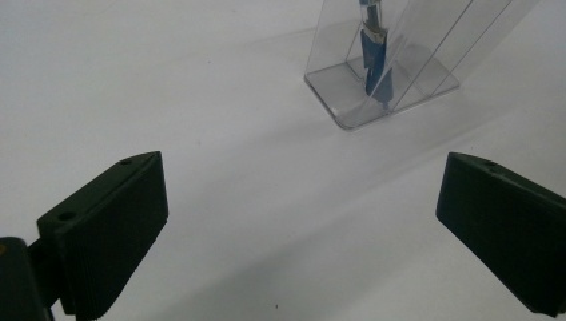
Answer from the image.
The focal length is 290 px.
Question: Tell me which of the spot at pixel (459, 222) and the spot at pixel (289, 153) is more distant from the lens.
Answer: the spot at pixel (289, 153)

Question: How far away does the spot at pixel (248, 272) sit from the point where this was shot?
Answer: 14.3 cm

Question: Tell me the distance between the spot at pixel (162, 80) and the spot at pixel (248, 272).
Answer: 14.0 cm

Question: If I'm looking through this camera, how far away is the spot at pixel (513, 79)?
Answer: 25.7 cm

